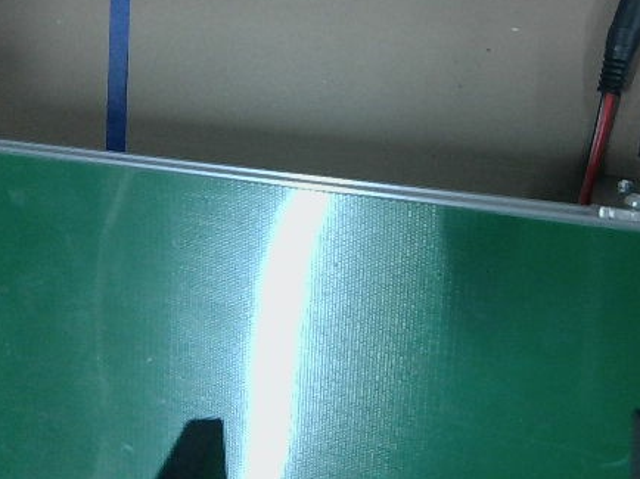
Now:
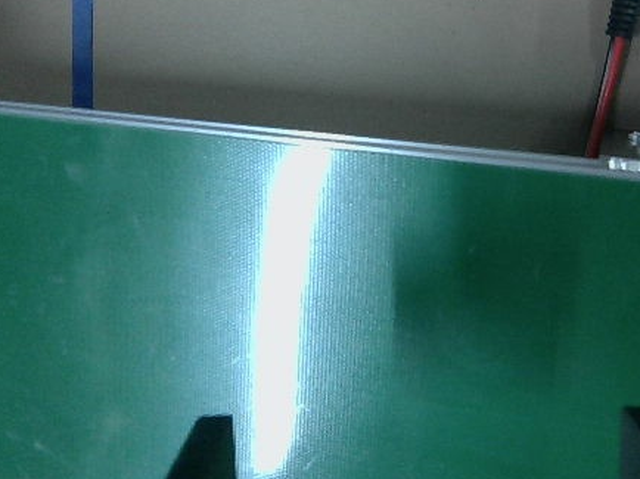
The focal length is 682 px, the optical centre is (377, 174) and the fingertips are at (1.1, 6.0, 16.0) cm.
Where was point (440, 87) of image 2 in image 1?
[441, 134]
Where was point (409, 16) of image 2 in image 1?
[418, 71]
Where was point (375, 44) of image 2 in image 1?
[384, 95]
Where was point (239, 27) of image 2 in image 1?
[260, 77]
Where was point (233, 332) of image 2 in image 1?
[228, 349]
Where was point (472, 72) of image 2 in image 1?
[474, 122]
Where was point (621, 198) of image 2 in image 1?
[608, 243]
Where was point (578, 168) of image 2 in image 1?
[570, 216]
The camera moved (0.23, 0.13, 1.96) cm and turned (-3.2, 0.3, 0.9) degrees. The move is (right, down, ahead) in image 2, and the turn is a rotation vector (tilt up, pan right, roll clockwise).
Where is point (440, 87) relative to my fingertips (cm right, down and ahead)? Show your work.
In image 1: (441, 134)
Lens distortion: small
Corrected for the turn = (441, 134) rotated by (3.2, -0.3, -0.9) degrees = (437, 95)
Disparity in y = 95 - 87 = 8 px, too small to triangulate
Estimated depth: about 23.2 cm
Right of the camera = (x - centre x) * depth / focal length = (440 - 377) * 23.2 / 682 = 2.1 cm
Down from the camera = (y - centre y) * depth / focal length = (87 - 174) * 23.2 / 682 = -3.0 cm
From the fingertips = (right, down, depth) - fingertips = (2.1, -3.0, 23.2) - (1.1, 6.0, 16.0) = (1.0, -9.0, 7.2) cm
Between the fingers? no
